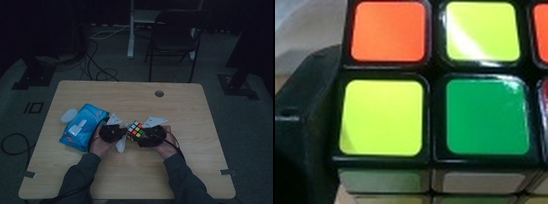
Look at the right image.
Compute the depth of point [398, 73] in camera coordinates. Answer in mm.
71 millimeters
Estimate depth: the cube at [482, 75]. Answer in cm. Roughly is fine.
7 centimeters
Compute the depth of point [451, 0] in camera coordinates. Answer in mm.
76 millimeters
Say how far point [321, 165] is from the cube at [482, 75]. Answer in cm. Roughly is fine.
3 centimeters
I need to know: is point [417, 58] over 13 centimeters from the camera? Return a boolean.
false
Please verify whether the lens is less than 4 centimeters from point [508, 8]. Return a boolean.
false
